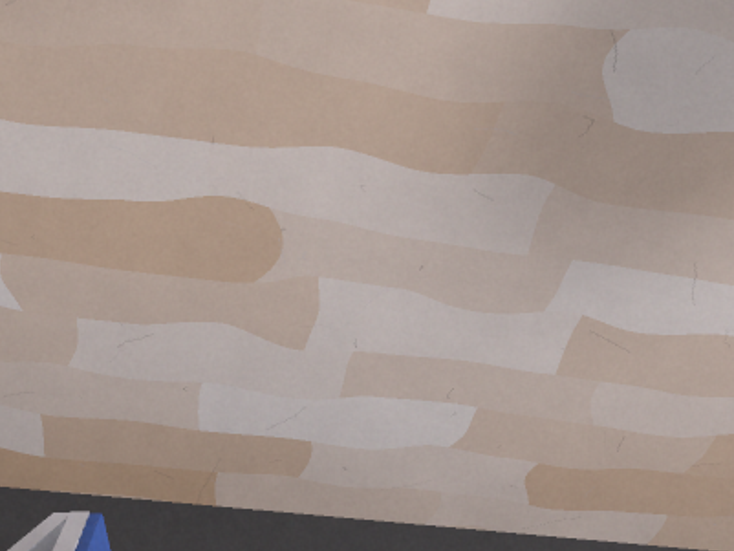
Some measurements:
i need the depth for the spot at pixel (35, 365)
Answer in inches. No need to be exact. It's roughly 14 inches from the lens.
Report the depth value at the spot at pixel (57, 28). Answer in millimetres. 259 millimetres, roughly.
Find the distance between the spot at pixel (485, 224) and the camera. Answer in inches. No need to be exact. The camera is 12 inches from the spot at pixel (485, 224).
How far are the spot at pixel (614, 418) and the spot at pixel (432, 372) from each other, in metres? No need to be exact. About 0.07 metres apart.
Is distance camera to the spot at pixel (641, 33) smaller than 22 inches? Yes
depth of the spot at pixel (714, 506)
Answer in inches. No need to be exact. About 16 inches.
